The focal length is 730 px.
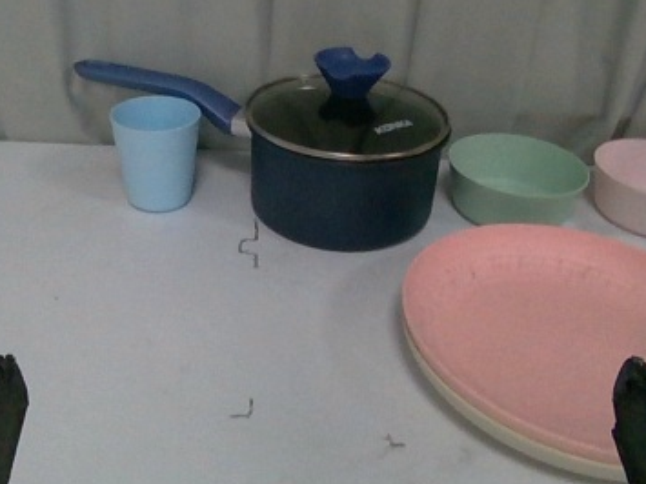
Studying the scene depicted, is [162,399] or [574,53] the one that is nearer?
[162,399]

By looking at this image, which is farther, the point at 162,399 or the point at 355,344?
the point at 355,344

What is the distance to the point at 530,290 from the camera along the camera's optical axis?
554 millimetres

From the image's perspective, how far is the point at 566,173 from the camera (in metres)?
0.67

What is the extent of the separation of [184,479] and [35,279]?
8.75 inches

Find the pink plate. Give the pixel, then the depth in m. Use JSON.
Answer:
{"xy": [585, 330], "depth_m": 0.520}

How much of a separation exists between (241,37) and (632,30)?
0.34 metres

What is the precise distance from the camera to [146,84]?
0.64 m

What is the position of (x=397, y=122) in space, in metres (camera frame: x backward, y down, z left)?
(-0.580, -0.094, -0.057)

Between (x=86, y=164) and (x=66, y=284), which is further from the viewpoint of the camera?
(x=86, y=164)

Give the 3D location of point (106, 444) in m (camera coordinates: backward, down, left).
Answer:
(-0.409, 0.116, 0.124)

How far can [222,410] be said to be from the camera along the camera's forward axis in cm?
43.8

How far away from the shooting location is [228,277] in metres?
0.55

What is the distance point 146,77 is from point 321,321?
0.28 metres

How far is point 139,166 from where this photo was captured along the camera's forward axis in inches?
23.44

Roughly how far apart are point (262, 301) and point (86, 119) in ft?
0.99

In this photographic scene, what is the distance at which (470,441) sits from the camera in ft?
1.43

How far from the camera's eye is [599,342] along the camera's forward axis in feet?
1.67
